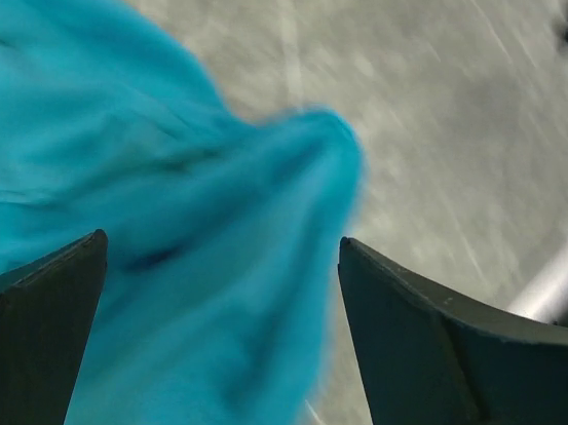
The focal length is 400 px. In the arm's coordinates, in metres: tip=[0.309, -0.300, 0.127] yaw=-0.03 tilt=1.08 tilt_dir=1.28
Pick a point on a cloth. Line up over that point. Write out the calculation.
Cloth: at (65, 121)
Where the gripper would land: (157, 246)
Offset right in the image: about -0.056 m
Offset up in the image: about 0.064 m
Image right, in the arm's axes = (cos(yaw), sin(yaw)) = (cos(-0.03), sin(-0.03)) = (1.000, -0.030)
Image up, in the arm's axes = (-sin(yaw), cos(yaw)) = (0.030, 1.000)
Move = offset right * image right + offset up * image up = -0.056 * (1.000, -0.030) + 0.064 * (0.030, 1.000) = (-0.054, 0.066) m
Target = tip + move = (0.309, -0.300) + (-0.054, 0.066) = (0.255, -0.234) m
Length of the move = sqrt((-0.054)^2 + 0.066^2) = 0.085 m
Lined up to begin with (within 0.02 m)? 0.085 >= 0.02, so no
